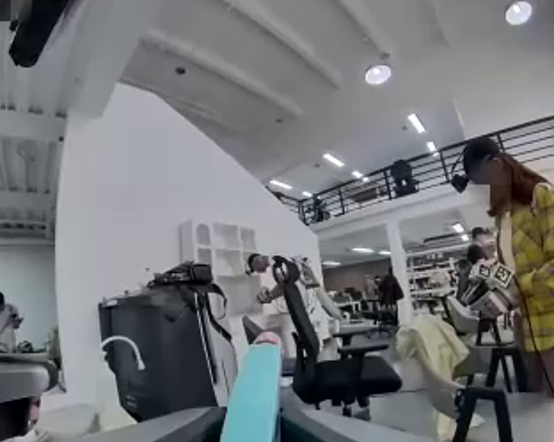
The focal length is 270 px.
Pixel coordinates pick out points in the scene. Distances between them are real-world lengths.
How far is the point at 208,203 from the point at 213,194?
177mm

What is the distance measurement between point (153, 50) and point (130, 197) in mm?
4150

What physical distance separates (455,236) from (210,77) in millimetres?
7974

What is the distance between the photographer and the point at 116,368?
132.1cm

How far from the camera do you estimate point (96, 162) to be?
5.665 feet

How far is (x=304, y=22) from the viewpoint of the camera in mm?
5146

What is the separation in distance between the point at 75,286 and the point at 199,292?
0.836 m

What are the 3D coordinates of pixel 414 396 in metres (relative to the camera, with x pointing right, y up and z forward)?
(1.213, -1.446, 1.843)

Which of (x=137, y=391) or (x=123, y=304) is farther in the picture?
(x=123, y=304)

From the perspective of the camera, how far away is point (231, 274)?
10.717 ft

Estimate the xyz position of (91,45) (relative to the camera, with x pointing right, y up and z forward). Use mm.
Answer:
(-1105, 1141, 1339)

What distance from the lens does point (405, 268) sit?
18.892ft

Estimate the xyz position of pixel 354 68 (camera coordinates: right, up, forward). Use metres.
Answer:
(1.936, 3.866, 6.388)

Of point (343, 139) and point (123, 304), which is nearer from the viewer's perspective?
point (123, 304)

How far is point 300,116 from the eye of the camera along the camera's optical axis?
7.803 m

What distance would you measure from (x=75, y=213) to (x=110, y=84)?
0.898 meters

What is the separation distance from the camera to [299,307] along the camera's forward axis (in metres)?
1.483

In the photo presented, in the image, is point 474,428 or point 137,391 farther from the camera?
point 137,391

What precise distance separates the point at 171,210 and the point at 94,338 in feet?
6.039

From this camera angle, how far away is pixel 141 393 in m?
1.168

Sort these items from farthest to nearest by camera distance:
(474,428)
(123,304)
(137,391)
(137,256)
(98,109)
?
(137,256)
(98,109)
(123,304)
(137,391)
(474,428)

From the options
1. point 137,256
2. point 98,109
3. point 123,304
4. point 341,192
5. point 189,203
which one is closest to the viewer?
point 123,304

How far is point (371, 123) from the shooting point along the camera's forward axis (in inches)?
315.67
